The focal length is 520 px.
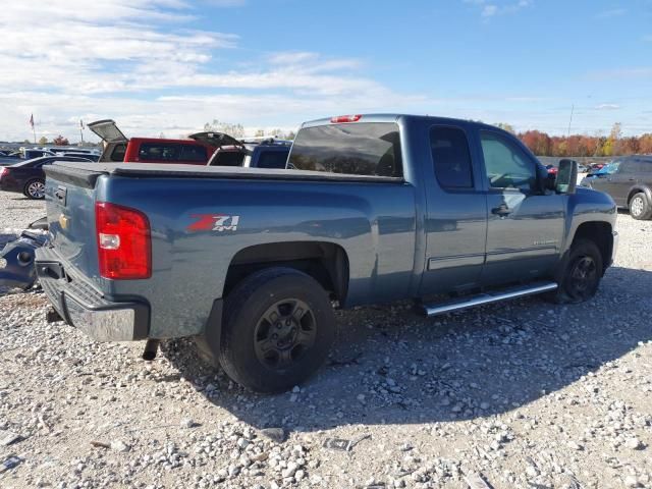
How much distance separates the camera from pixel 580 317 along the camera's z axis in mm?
5590

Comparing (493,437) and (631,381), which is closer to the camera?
(493,437)

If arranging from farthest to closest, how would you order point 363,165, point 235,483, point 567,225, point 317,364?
point 567,225 → point 363,165 → point 317,364 → point 235,483

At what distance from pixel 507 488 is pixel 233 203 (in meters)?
2.23

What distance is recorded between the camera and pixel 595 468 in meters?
2.99

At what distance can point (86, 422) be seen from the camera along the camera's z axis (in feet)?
10.9

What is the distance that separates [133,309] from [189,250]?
46 cm

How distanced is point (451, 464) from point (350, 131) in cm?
300

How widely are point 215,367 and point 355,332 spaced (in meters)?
1.48

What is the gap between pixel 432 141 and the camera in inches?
177

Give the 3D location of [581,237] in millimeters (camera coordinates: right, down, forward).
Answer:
(2947, -76, 6051)

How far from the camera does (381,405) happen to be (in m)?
3.61

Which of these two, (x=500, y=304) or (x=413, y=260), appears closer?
(x=413, y=260)

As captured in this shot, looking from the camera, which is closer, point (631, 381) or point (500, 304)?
point (631, 381)

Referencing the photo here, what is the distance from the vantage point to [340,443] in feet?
10.3

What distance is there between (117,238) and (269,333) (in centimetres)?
122

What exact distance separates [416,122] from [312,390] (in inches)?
92.1

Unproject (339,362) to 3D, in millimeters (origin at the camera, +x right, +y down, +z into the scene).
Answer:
(112, 960, 4277)

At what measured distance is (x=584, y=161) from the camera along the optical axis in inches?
2414

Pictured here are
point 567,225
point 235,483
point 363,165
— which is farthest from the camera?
point 567,225

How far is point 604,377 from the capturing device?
13.6ft

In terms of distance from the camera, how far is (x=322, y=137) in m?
5.20

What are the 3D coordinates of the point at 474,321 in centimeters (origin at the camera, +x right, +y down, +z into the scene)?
(151, 78, 533)
